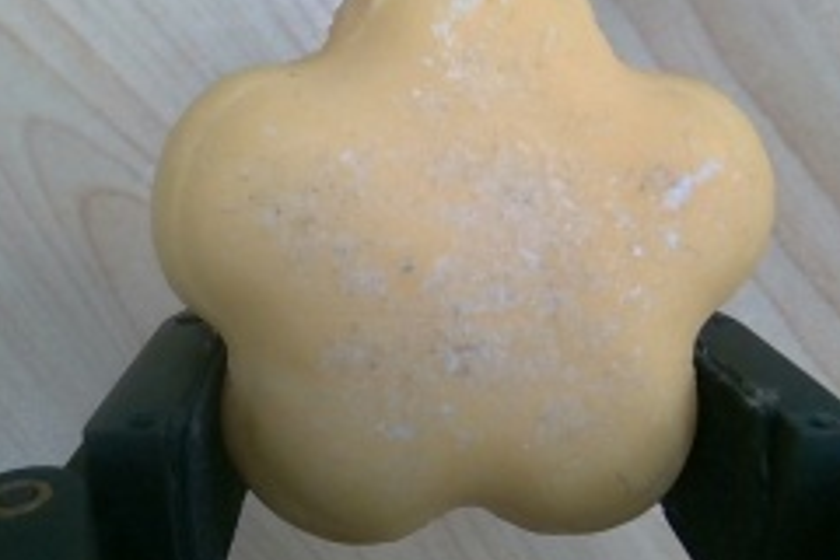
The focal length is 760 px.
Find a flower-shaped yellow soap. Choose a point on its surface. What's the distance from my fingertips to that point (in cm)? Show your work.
Where the fingertips would meet: at (461, 376), depth ≈ 11.2 cm
Flower-shaped yellow soap: at (467, 204), depth ≈ 6.9 cm
Forward = object depth − fingertip depth = 6.9 − 11.2 = -4.3 cm
Right of the fingertips ≈ -0.3 cm
Down from the fingertips ≈ -1.8 cm
Total distance = √(forward² + right² + down²) = √((-4.3)² + (-0.3)² + (-1.8)²) = 4.7 cm
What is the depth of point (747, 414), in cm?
7.3
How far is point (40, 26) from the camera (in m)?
0.130
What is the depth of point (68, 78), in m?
0.131
